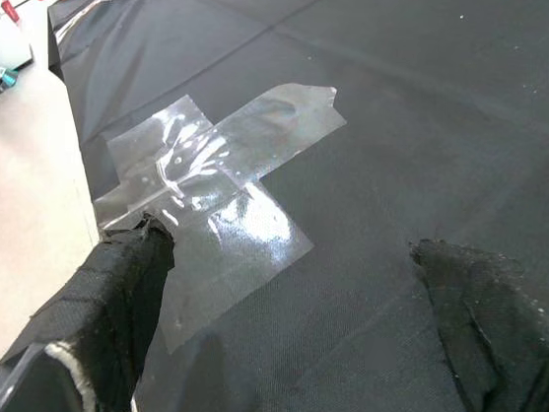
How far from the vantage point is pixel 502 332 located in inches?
2.76

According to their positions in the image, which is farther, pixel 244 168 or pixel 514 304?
pixel 244 168

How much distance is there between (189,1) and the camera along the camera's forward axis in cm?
39.3

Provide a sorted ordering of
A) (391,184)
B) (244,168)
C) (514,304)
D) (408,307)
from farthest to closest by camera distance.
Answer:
(244,168) > (391,184) > (408,307) > (514,304)

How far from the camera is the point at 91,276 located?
7.2 centimetres

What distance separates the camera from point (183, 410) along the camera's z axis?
0.127m

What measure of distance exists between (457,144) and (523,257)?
2.15 inches

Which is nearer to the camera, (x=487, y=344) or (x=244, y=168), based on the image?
(x=487, y=344)

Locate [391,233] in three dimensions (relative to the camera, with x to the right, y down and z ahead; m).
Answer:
(0.042, 0.010, 0.142)

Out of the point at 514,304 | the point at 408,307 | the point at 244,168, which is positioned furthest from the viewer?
the point at 244,168

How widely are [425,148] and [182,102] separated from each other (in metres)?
0.168

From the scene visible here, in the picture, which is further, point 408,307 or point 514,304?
point 408,307

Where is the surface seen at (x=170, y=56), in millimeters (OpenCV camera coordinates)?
(-86, -123, 326)

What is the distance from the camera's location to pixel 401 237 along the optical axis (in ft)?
0.460

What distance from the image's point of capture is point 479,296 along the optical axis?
77 mm

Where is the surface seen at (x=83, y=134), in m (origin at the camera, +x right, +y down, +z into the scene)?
(-0.141, -0.053, 0.293)

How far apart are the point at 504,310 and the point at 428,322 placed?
5.2 centimetres

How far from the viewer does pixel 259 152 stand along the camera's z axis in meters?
0.200

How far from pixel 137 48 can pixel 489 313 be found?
0.372 m

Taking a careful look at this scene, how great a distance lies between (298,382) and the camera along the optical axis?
121 millimetres

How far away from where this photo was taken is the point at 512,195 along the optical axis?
0.136 meters

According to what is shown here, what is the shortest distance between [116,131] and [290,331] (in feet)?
0.673

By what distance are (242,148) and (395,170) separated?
8.2cm
